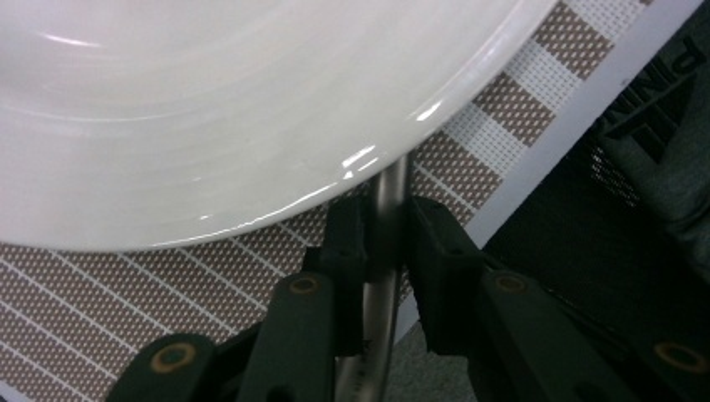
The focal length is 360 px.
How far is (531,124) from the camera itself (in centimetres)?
10.2

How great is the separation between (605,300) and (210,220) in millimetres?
268

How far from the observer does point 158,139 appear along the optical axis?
0.255ft

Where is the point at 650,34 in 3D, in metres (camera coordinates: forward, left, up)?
(0.097, -0.079, 0.045)

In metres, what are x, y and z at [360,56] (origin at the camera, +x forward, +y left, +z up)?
(0.073, -0.001, 0.029)

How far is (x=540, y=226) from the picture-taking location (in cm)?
23.8

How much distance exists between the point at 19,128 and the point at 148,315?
64 millimetres

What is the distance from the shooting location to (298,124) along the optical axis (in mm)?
74

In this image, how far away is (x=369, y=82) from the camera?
0.237ft

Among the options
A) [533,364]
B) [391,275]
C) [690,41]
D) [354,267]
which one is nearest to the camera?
[533,364]

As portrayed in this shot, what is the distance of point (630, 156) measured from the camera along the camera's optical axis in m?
0.197

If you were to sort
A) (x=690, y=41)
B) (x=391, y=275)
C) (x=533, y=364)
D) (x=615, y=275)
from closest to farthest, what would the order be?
(x=533, y=364)
(x=391, y=275)
(x=690, y=41)
(x=615, y=275)

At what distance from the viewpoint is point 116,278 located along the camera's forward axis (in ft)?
0.369

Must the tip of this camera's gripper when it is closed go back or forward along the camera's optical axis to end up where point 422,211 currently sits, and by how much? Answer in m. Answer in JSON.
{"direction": "back", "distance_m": 0.029}

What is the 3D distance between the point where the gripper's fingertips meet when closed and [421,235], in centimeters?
3.2

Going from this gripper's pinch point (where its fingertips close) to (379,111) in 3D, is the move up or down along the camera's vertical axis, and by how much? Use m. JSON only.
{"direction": "up", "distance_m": 0.025}

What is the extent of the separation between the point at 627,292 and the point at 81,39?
309 mm

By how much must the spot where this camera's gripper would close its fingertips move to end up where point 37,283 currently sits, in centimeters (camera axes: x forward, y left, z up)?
(0.0, 11.0, -1.9)

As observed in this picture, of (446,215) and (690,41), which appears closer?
(446,215)

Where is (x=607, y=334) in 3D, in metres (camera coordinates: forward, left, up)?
(0.063, -0.044, -0.023)

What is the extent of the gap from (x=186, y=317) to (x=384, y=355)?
6.4cm

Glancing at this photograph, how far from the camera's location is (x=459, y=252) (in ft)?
0.235

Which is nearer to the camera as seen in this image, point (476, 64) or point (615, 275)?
point (476, 64)

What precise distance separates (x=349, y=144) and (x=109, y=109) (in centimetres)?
5.5

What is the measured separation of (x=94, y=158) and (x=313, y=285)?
55 mm

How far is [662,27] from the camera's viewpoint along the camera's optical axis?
96mm

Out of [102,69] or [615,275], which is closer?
[102,69]
